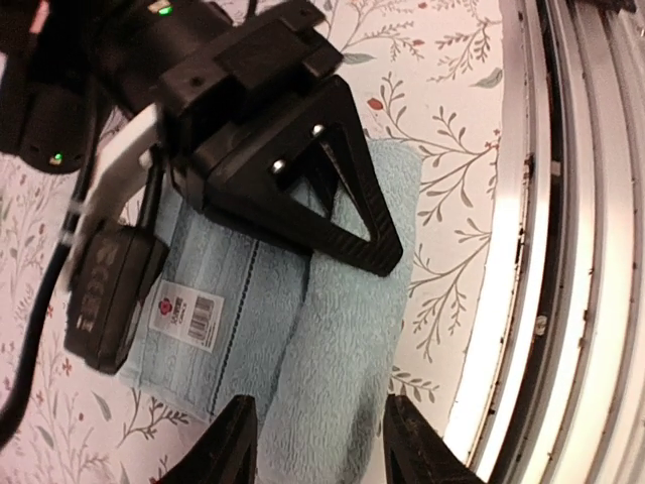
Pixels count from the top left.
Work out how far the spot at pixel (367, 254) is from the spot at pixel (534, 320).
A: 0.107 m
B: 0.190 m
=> A
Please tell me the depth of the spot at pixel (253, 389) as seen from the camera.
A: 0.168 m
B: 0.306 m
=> A
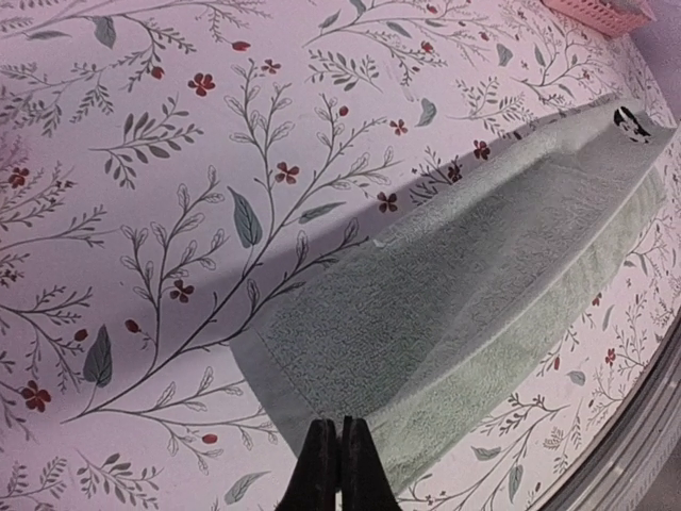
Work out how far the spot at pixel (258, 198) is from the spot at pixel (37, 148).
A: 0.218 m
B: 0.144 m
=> B
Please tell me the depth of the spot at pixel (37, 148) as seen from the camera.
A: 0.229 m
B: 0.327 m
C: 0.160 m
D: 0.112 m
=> C
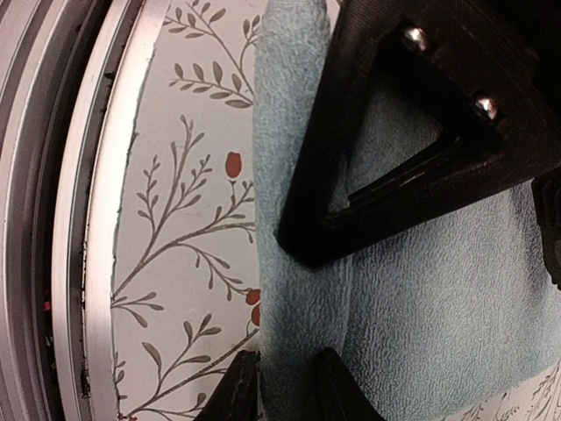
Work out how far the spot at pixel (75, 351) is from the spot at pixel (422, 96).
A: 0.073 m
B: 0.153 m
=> B
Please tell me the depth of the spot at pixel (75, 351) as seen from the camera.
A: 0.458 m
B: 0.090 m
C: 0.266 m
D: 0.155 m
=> B
